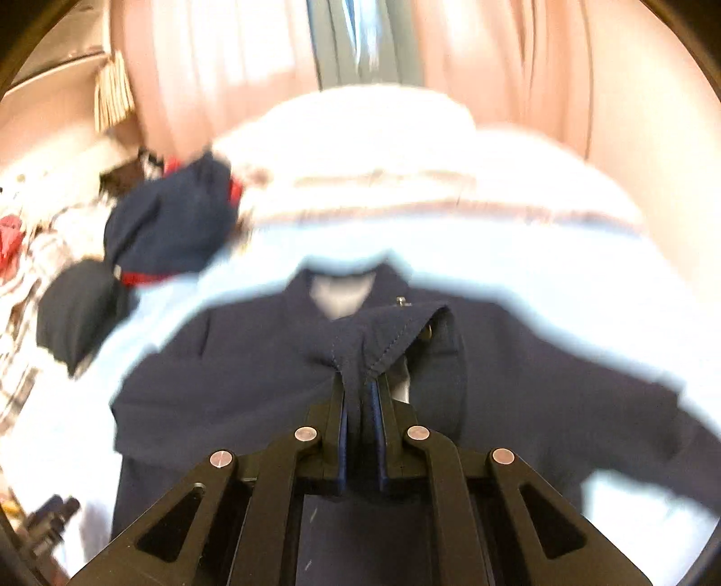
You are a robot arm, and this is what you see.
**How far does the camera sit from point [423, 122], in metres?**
Point [423, 122] sits about 0.502 metres away.

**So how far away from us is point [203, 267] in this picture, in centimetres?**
Roughly 51.5 centimetres.

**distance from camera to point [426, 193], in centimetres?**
Maybe 55.3 centimetres.

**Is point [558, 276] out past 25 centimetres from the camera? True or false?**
True.

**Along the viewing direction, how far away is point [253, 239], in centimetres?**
Roughly 57.9 centimetres.

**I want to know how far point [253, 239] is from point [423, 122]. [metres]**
roughly 0.463 metres

